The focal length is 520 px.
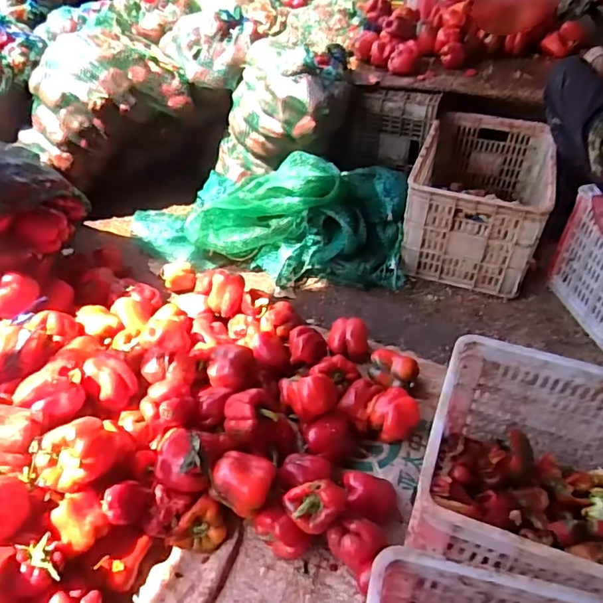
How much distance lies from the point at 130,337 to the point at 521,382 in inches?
31.39

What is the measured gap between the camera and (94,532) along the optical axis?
798mm

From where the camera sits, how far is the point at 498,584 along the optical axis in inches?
23.27

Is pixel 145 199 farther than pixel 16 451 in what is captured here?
Yes

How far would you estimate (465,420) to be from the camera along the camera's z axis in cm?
101.0

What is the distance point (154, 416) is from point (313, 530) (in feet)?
1.14

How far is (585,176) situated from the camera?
1.31 metres

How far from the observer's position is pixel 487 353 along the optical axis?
2.981 ft

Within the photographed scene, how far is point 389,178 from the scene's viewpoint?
4.927 feet

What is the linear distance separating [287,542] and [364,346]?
18.47 inches

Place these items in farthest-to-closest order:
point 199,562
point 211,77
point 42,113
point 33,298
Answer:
point 211,77
point 42,113
point 33,298
point 199,562

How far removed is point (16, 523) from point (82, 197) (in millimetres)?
803

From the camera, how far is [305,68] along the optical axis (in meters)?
1.48

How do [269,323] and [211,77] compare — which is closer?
[269,323]

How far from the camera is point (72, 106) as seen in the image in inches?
58.46

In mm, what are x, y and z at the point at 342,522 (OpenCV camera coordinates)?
(66, 359, 846)

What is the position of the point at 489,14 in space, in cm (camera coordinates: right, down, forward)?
(63.2, -96.1, 174.3)

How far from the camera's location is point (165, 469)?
86.6 cm

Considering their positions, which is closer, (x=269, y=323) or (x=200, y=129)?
(x=269, y=323)

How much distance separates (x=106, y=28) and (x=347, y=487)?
1.49 metres

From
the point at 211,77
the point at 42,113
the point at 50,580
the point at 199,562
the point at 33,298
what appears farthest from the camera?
the point at 211,77

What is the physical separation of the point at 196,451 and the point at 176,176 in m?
1.24

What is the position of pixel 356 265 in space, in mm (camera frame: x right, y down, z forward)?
(147, -95, 1391)
